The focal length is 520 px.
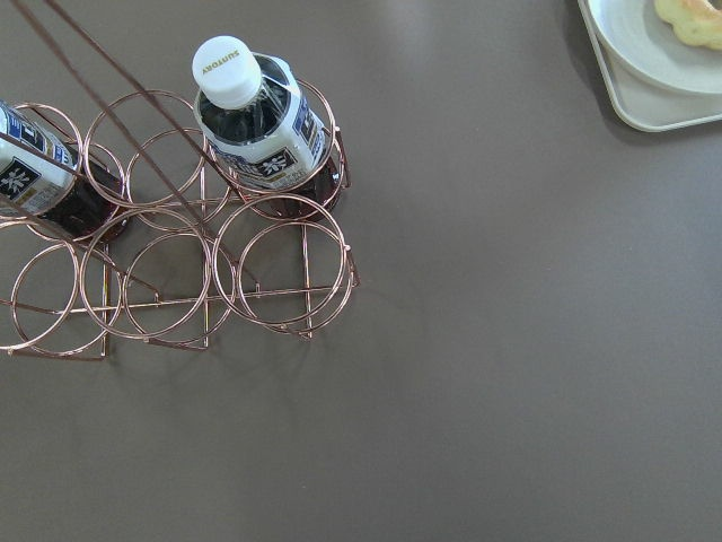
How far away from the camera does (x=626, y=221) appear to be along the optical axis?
1.463 feet

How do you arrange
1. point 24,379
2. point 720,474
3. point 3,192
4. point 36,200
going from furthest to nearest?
point 24,379 → point 720,474 → point 36,200 → point 3,192

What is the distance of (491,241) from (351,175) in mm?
136

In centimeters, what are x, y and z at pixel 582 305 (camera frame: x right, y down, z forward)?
(18.2, 2.6, 43.3)

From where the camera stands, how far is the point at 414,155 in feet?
1.541

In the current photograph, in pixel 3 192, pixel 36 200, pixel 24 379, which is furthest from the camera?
pixel 24 379

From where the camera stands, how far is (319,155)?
14.04 inches

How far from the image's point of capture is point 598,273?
438mm

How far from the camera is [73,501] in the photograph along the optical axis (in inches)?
16.63

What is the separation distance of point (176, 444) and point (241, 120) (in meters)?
0.280

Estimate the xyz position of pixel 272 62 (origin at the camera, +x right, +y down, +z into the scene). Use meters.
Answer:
(-0.050, -0.117, 0.292)

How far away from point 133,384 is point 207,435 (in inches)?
3.03

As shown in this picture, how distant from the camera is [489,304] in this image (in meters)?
0.438

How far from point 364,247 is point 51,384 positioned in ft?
0.955

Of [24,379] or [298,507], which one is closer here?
[298,507]

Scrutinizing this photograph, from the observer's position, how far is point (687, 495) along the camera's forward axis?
0.398 m

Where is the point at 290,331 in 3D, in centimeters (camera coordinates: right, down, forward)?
(-5.4, 4.4, 39.9)

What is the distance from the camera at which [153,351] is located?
0.446 meters

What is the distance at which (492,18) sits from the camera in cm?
49.4

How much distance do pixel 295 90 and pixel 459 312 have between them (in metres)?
0.231

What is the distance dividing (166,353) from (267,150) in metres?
0.233

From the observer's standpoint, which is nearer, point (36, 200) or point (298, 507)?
point (36, 200)

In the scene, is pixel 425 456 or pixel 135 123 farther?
pixel 135 123
